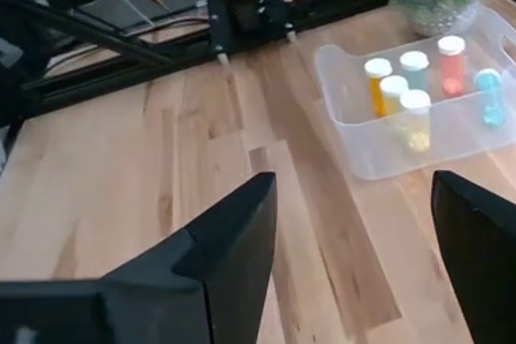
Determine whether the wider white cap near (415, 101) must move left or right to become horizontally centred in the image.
left
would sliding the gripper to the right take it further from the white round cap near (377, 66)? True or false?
false
